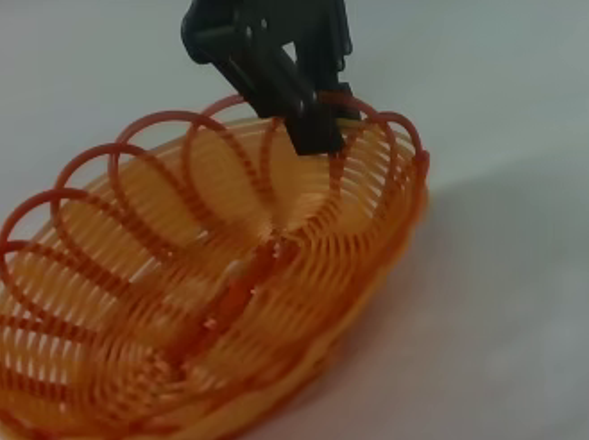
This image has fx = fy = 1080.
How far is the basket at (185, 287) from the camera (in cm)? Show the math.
True size ≈ 17.4 cm
Edges: (2, 435), (377, 111)
Apparent size = √((377 - 2)² + (435 - 111)²) = 496 px
Depth = focal length · true size / apparent size = 1080 · 17.4 / 496 = 37.9 cm
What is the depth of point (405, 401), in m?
0.341
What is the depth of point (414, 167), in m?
0.403
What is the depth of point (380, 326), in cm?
37.5
